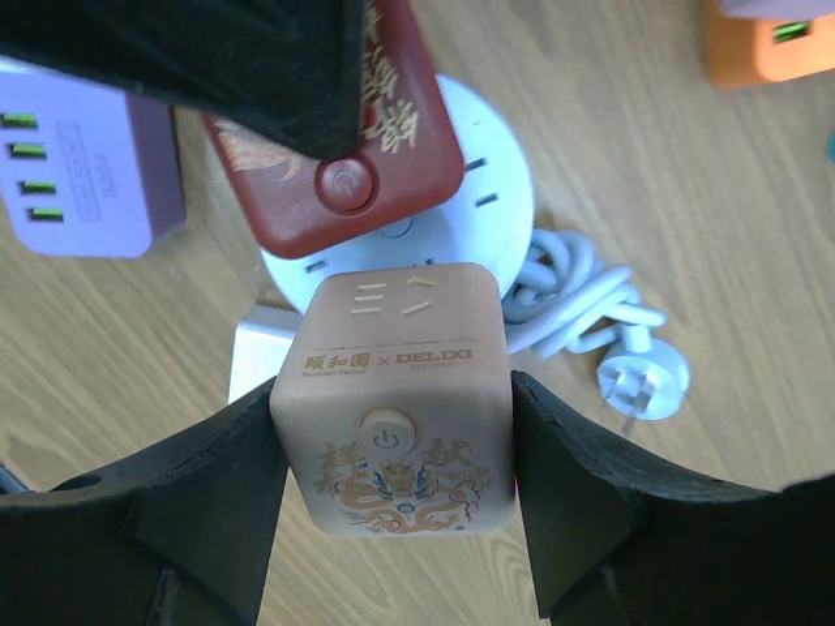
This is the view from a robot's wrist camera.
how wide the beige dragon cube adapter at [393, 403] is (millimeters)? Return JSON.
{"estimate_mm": 54}
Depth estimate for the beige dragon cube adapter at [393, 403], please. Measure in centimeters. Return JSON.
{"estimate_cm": 11.3}
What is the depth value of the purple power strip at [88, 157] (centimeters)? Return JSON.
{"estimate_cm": 17.2}
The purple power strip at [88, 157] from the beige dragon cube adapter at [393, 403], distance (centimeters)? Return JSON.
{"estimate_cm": 14.2}
